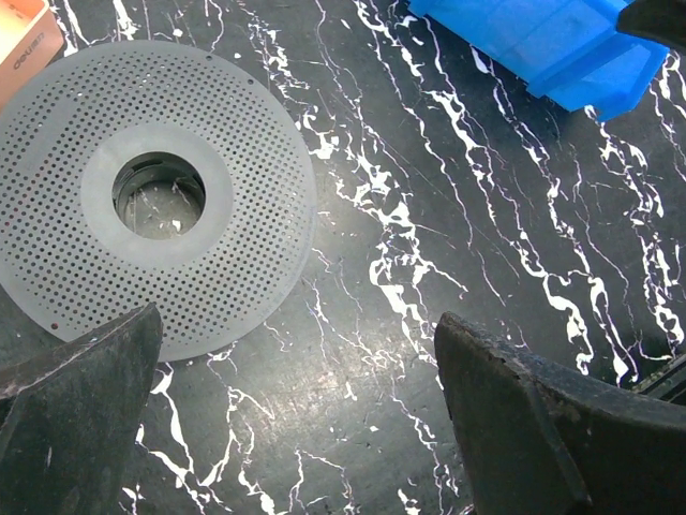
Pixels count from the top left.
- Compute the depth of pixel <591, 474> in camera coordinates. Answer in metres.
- It's roughly 0.072 metres from the lens.
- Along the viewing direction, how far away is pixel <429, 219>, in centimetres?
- Roughly 40.7 centimetres from the viewpoint.
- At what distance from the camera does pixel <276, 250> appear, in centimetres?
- Looks like 29.0 centimetres.
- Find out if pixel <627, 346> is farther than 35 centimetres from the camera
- yes
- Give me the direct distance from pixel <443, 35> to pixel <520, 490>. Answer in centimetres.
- They're about 42.8 centimetres apart.
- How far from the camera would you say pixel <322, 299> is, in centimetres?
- Approximately 36.6 centimetres.
